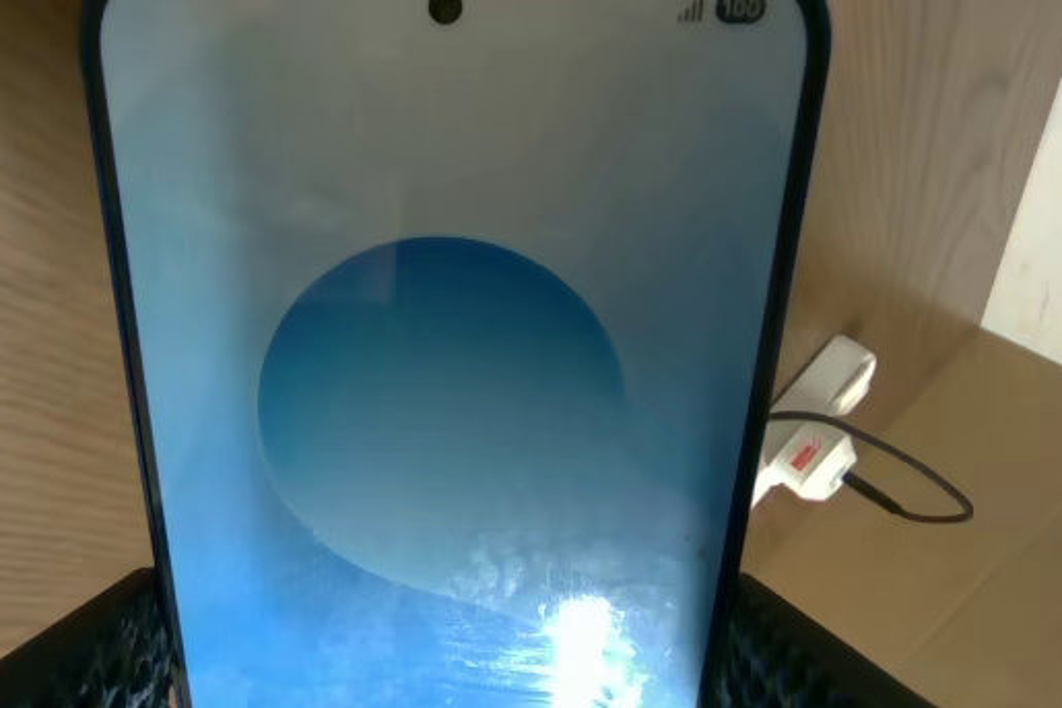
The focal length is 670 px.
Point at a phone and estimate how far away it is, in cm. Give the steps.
Position in the image: (452, 197)
Opposite edges: (128, 371), (772, 371)
Size in pixels = 772 − 128 = 644 px
True size ≈ 7.5 cm
Depth = focal length × true size ÷ size in pixels = 670 × 7.5 ÷ 644 = 7.8 cm
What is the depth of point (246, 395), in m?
0.080
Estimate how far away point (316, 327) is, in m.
0.077
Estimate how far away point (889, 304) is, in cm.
50.9
